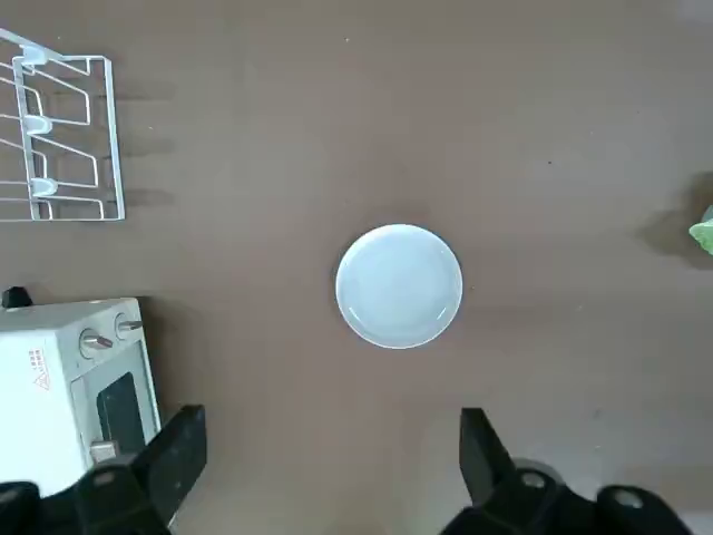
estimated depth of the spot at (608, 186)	627 mm
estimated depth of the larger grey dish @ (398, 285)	649 mm
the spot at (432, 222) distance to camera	641 mm
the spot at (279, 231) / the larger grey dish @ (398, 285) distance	196 mm
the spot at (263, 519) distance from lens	724 mm
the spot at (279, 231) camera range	648 mm
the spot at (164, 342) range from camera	678 mm
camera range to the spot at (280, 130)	625 mm
